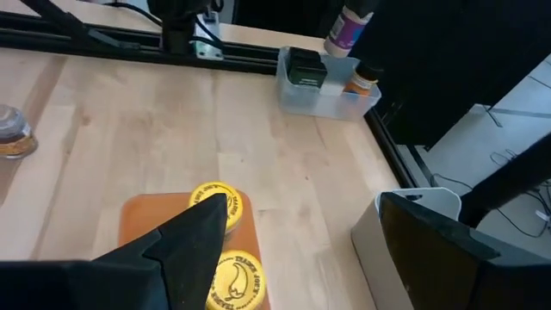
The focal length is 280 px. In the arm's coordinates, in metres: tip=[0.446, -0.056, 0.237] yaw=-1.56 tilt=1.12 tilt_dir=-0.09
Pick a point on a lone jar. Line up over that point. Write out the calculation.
Lone jar: pixel (9, 133)
Where the gripper would land: (255, 301)
Gap right in the image ≈ -0.281 m
Gap up in the image ≈ 0.169 m
Image right, in the arm's axes = (cos(yaw), sin(yaw)) = (cos(-1.56), sin(-1.56)) = (0.011, -1.000)
Image up, in the arm's axes = (-sin(yaw), cos(yaw)) = (1.000, 0.011)
Move = gap right × image right + gap up × image up = -0.281 × (0.011, -1.000) + 0.169 × (1.000, 0.011) = (0.166, 0.283) m
Target = tip + move = (0.446, -0.056) + (0.166, 0.283) = (0.612, 0.227) m
Length of the move = √(0.166² + 0.283²) = 0.328 m
Lined up to begin with (within 0.02 m)? 0.328 ≥ 0.02, so no
